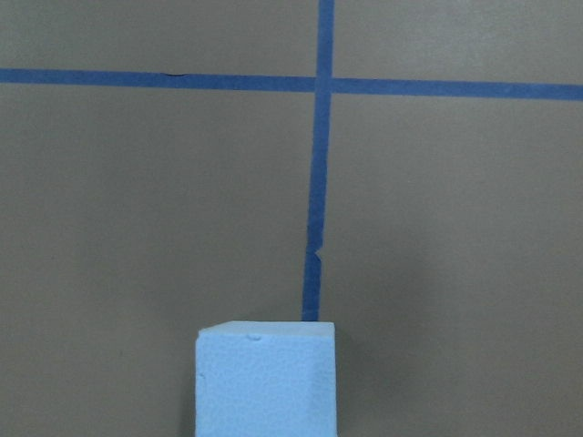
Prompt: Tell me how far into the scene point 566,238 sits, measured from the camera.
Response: Maybe 9.2 inches.

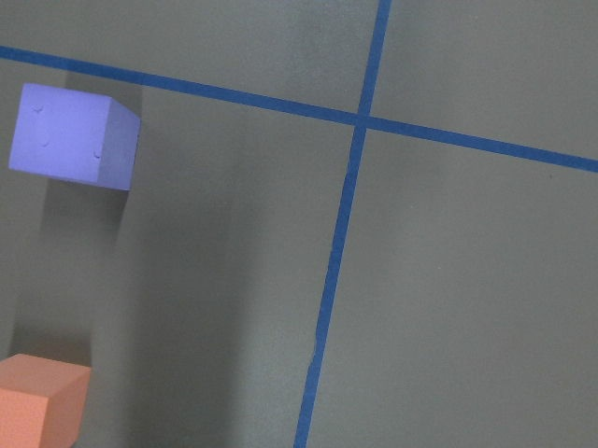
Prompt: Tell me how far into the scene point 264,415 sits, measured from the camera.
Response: Maybe 14.0 inches.

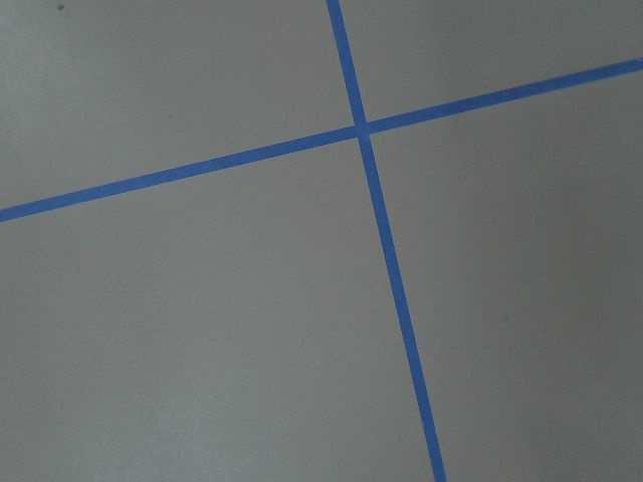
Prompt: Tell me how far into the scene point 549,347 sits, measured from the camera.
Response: Maybe 15.8 inches.

